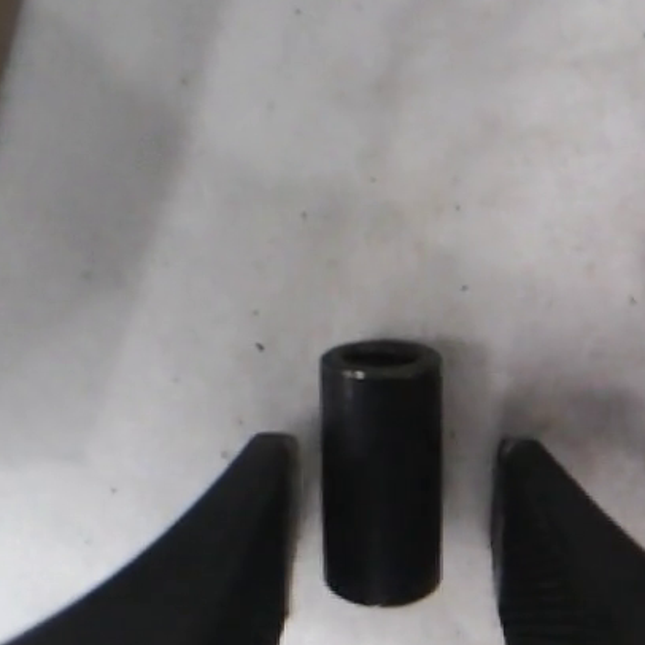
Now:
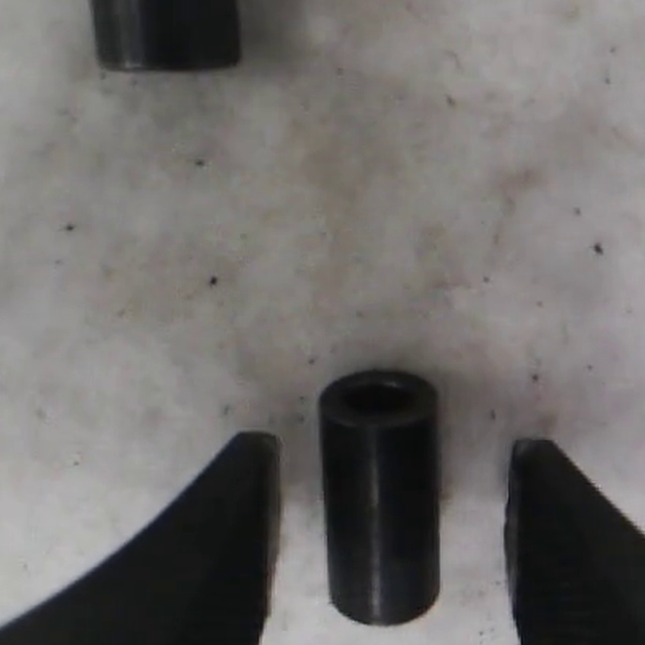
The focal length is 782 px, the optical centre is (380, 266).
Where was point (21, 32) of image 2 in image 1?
[624, 481]
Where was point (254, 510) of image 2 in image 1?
on the gripper
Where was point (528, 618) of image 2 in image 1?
on the gripper
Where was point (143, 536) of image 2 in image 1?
on the gripper
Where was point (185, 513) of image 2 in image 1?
on the gripper
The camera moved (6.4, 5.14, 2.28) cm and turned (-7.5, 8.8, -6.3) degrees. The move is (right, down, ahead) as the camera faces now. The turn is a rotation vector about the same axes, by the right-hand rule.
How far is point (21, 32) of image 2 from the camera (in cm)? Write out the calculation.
In image 1: (624, 481)
Lens distortion: small
Without the rotation = (624, 481) rotated by (7.5, -8.8, 6.3) degrees = (475, 386)
Shift in x = 475 − 21 = 454 px
Pixels from centre = 475 − 380 = 95 px
Depth = (focal length × move right − pixels from centre × move ahead) ÷ shift = (782 × 6.4 − 95 × 2.28) ÷ 454 = (5004.8 − 216.6) ÷ 454 = 4788.2 ÷ 454 = 10.5 cm
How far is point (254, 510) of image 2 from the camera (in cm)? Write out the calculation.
In image 1: it moves with the camera, so can't triangulate
Depth by eye ≈ 9.7 cm
